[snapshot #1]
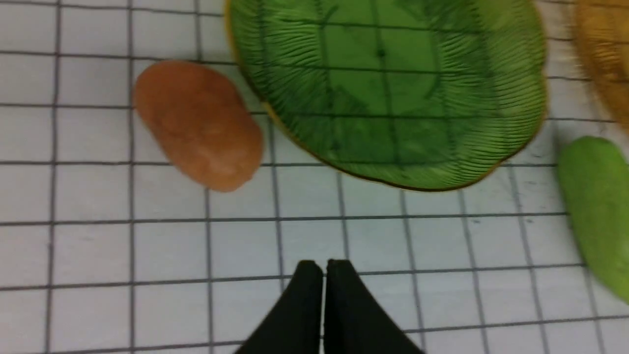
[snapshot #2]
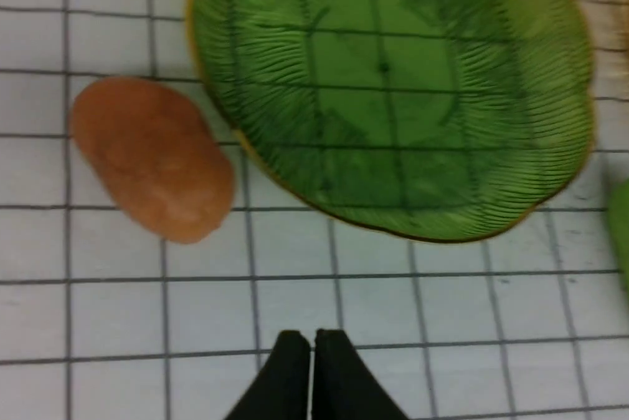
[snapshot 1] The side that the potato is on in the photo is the left.
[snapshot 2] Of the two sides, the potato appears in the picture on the left.
